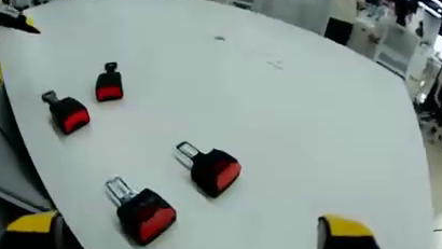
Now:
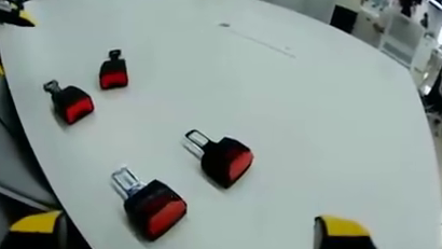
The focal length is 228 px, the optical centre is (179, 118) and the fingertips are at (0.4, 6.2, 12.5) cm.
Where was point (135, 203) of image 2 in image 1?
[128, 210]
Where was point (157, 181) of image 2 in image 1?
[149, 190]
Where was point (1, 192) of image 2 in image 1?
[0, 196]
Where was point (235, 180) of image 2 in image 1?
[223, 190]
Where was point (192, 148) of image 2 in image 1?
[182, 159]
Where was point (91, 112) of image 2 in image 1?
[87, 123]
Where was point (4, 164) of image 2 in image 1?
[3, 170]
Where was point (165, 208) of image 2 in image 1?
[155, 215]
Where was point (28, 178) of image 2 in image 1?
[26, 185]
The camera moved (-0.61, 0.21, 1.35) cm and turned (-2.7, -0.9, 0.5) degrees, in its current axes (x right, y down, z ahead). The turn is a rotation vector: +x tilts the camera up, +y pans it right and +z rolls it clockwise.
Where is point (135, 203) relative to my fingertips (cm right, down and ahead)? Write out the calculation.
Same point in image 1: (128, 210)
Lens distortion: small
Corrected for the turn = (128, 210) rotated by (2.7, 0.9, -0.5) degrees = (133, 198)
Shift in y = 198 - 203 = -5 px, too small to triangulate
Depth by eye ≈ 20.1 cm
Right of the camera ≈ -4.1 cm
Down from the camera ≈ 8.0 cm
Offset = (right, down, depth) - fingertips = (-4.1, 8.0, 20.1) - (0.4, 6.2, 12.5) = (-4.5, 1.8, 7.6) cm
Would closing now pinch that exact spot? no
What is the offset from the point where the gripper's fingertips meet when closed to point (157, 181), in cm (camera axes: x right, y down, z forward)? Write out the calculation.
Same point in image 1: (149, 190)
Lens distortion: small
Corrected for the turn = (149, 190) rotated by (2.7, 0.9, -0.5) degrees = (154, 178)
Shift in x = 154 - 157 = -3 px, too small to triangulate
Depth by eye ≈ 22.1 cm
Right of the camera ≈ -2.1 cm
Down from the camera ≈ 6.4 cm
Offset = (right, down, depth) - fingertips = (-2.1, 6.4, 22.1) - (0.4, 6.2, 12.5) = (-2.5, 0.2, 9.6) cm
Would closing now pinch that exact spot? no
